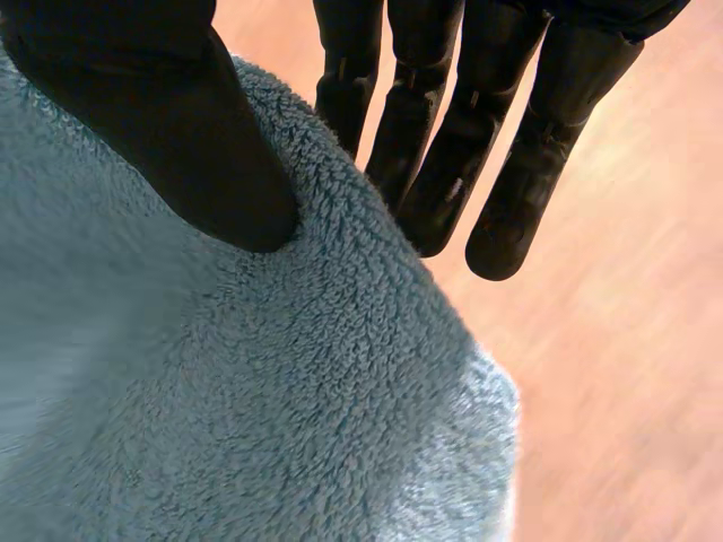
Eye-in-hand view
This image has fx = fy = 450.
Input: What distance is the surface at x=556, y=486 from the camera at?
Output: 49.8 centimeters
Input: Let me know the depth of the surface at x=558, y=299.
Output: 57.5 centimeters
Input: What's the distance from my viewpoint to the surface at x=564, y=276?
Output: 58.6 centimeters
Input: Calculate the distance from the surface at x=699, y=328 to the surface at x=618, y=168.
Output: 23.2 centimeters
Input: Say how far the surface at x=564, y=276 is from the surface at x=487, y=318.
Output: 12.0 centimeters
